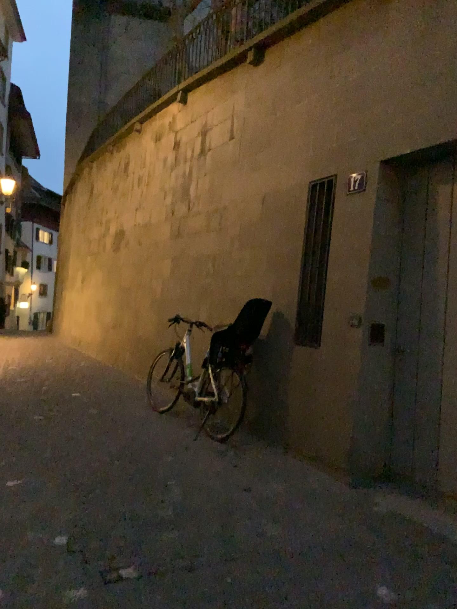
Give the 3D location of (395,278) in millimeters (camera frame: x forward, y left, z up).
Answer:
(3729, -1232, 144)

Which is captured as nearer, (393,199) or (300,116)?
(393,199)

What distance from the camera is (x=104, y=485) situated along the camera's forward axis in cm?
344

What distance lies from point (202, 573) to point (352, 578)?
72 cm

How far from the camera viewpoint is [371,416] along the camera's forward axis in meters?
3.77

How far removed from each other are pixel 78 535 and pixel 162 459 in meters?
1.29

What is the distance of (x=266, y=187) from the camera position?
497cm

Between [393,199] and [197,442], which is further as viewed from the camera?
[197,442]

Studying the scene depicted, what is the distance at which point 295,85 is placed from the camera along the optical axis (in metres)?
4.78

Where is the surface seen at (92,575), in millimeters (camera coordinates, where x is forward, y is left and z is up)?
(2361, 627, -1294)

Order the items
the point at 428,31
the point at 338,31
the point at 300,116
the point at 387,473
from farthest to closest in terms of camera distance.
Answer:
1. the point at 300,116
2. the point at 338,31
3. the point at 387,473
4. the point at 428,31

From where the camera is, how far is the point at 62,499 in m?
3.19

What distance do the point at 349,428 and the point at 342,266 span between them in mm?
1220

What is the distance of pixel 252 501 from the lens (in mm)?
3271

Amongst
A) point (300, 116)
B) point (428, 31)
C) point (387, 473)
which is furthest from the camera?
point (300, 116)

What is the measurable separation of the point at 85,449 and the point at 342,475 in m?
2.06

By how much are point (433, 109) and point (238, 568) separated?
2.99 meters

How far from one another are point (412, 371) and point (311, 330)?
95 centimetres

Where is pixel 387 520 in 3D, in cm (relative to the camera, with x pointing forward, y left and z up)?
(306, -97, -135)

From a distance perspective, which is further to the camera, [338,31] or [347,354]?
[338,31]

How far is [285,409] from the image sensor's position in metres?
4.49

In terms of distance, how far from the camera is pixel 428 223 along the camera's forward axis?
3.58 meters

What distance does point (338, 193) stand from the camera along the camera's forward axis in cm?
407
